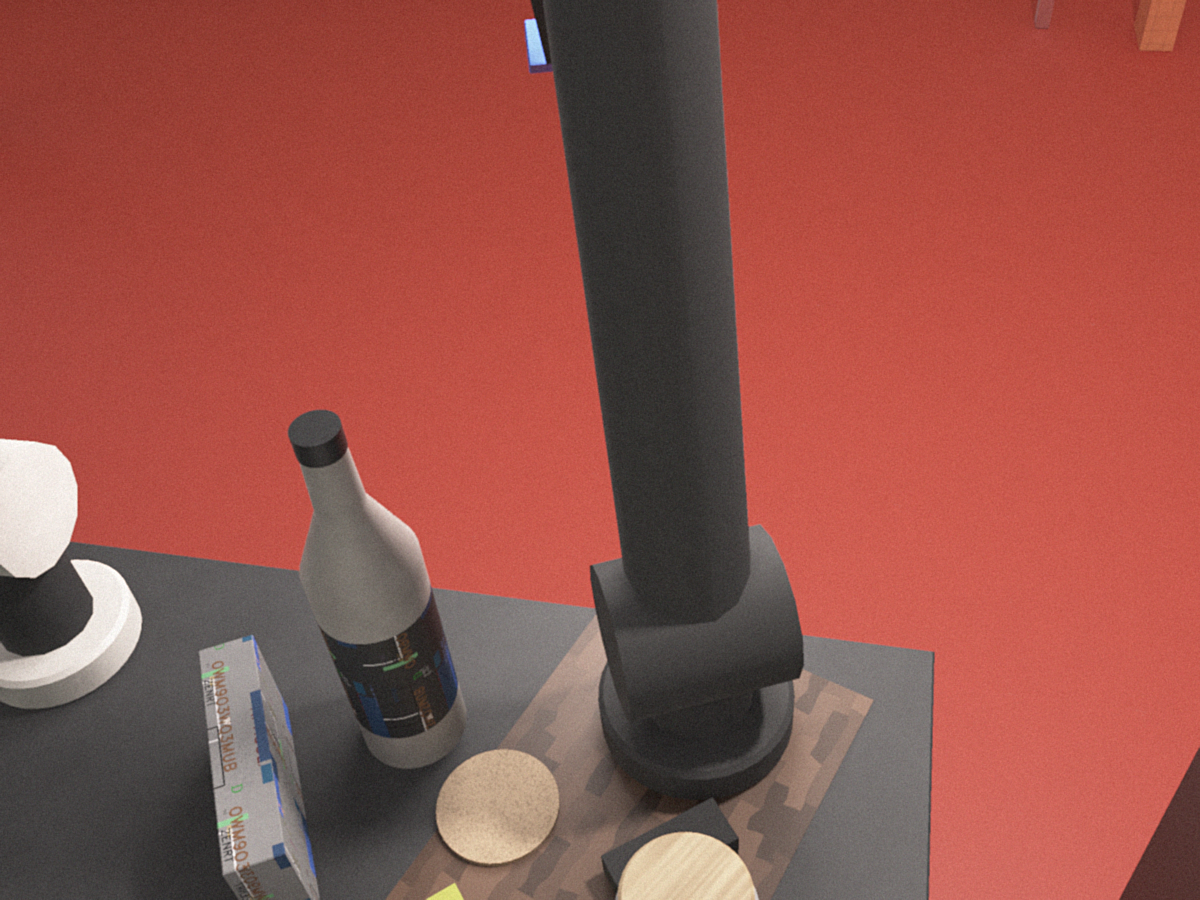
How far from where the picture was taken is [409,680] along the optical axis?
773 mm

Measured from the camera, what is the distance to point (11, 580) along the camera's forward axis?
0.84 metres

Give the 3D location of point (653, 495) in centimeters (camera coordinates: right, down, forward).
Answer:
(3.0, 2.6, 66.9)

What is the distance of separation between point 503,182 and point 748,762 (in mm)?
2033

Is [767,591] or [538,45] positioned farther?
[538,45]

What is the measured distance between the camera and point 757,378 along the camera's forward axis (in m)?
2.10

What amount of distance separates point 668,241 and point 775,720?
376 millimetres

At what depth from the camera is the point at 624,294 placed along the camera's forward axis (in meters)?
0.60

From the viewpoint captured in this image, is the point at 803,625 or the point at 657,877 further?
the point at 803,625

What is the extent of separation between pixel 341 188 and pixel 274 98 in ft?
1.67

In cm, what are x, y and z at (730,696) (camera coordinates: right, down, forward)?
(8.6, 16.2, 77.7)

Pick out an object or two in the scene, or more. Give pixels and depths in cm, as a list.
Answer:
- box (255, 777): 73.9 cm

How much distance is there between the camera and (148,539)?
1939 mm

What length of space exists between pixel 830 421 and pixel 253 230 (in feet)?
4.41

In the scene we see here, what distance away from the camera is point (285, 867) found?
711 mm

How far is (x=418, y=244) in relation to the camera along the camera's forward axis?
2482mm

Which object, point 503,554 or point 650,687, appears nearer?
point 650,687

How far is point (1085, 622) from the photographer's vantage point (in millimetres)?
1682
